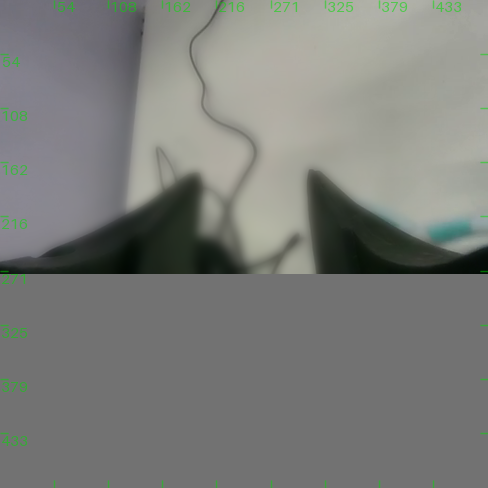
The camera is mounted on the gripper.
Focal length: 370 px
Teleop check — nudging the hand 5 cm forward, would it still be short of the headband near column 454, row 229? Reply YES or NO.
NO
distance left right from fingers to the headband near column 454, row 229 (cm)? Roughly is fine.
right by 13
